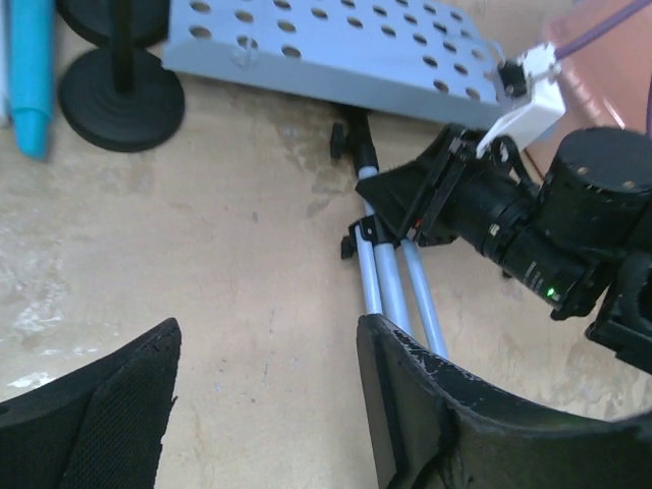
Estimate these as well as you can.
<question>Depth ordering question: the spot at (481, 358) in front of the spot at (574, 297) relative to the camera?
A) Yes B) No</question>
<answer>B</answer>
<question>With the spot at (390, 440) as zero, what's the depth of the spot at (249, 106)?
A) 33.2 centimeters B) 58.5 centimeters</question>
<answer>A</answer>
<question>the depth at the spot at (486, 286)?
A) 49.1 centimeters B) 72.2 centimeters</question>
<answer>A</answer>
